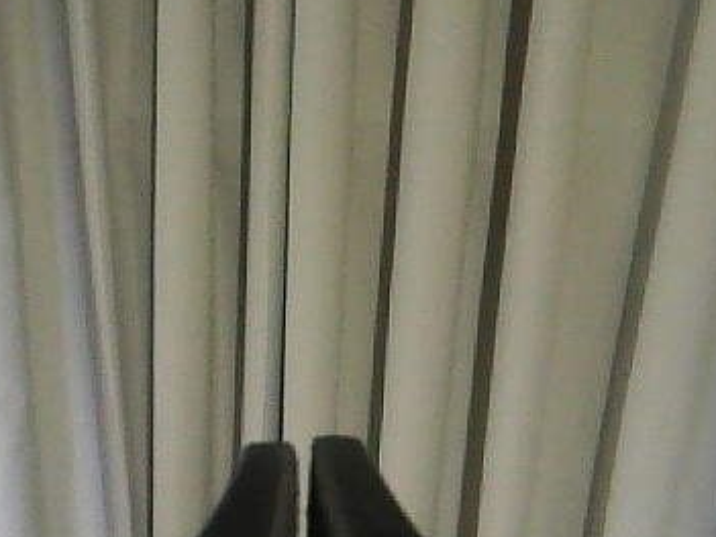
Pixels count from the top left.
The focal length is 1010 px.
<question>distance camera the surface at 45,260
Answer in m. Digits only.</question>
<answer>0.993</answer>
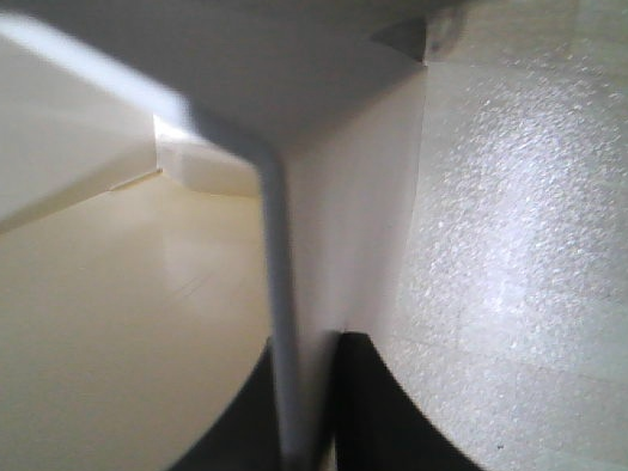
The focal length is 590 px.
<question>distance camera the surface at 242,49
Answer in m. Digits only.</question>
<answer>0.109</answer>
